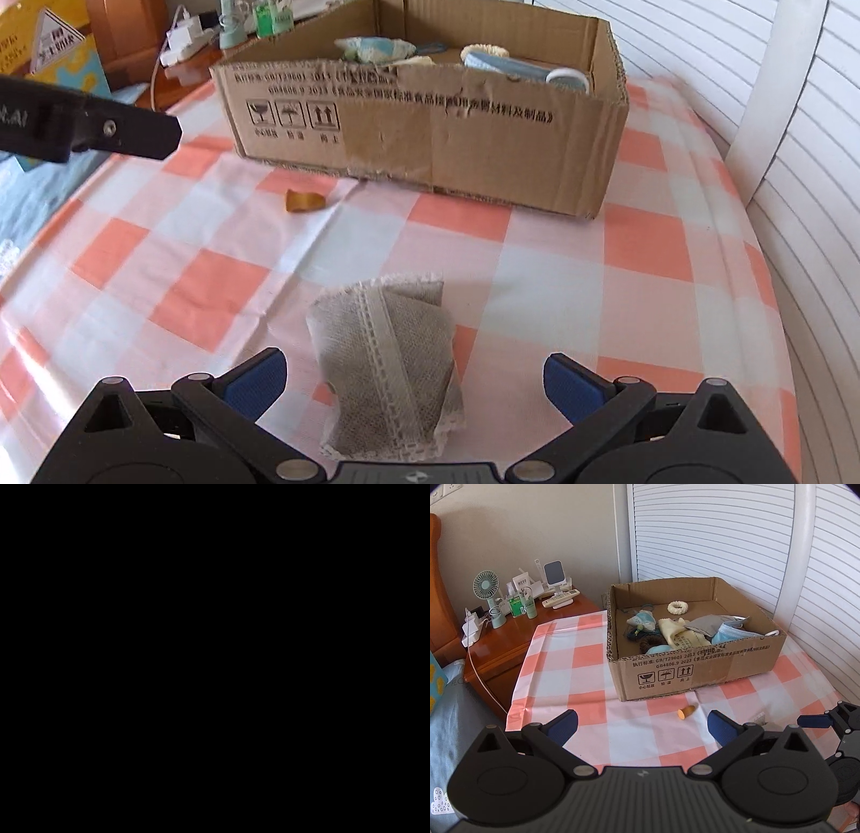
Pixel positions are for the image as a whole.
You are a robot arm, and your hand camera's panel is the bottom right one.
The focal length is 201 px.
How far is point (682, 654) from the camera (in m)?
0.22
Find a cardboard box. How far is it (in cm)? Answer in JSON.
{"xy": [698, 669], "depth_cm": 24.6}
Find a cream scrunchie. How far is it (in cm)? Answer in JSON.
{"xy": [677, 607], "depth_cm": 42.3}
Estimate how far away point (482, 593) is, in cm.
49.4
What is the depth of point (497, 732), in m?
0.07
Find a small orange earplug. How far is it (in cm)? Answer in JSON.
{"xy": [686, 712], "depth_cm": 24.8}
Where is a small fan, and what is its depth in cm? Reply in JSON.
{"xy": [487, 591], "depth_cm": 50.0}
